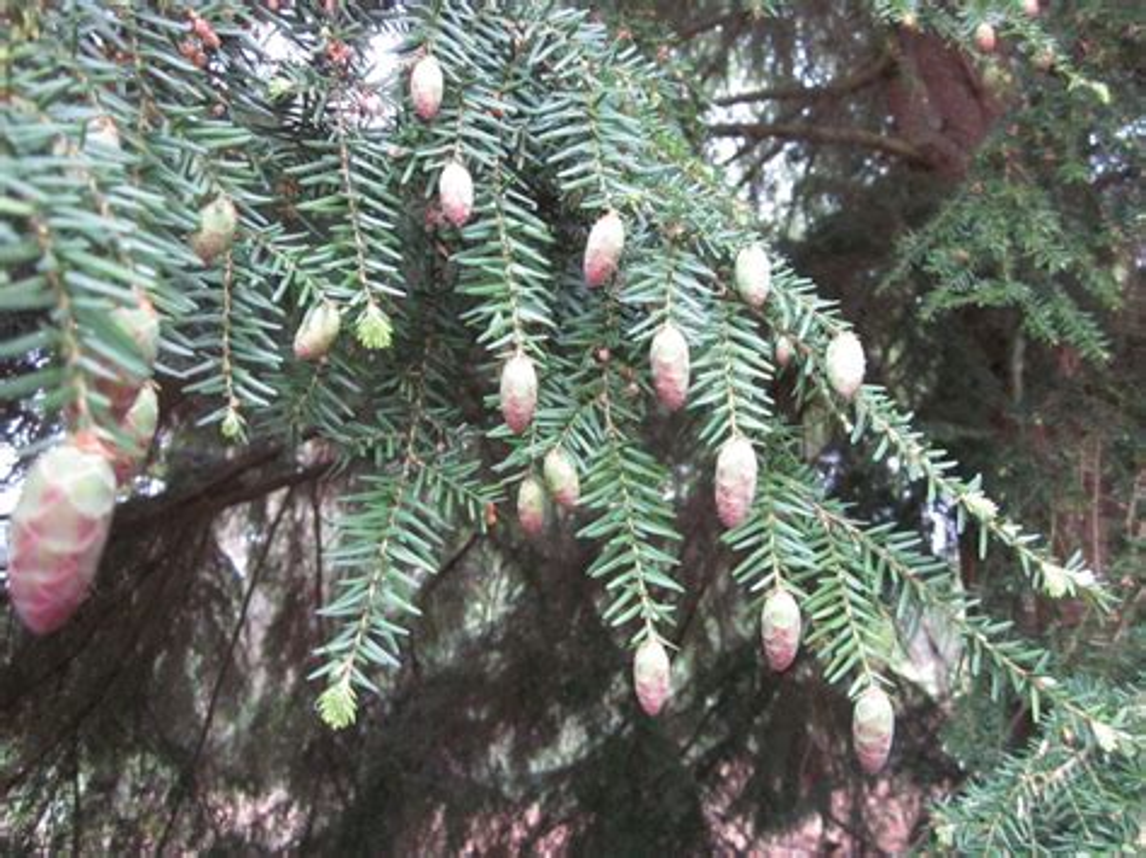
### To grasp the hanging cone at (59, 535), what opening width is needed?
That'd be about 0.4 in.

### Tell me the distance from the viewpoint to the hanging cone at (59, 535).
Roughly 7.9 in.

### Measure the hanging cone at (59, 535) for me, longest side.
It's about 0.9 in long.

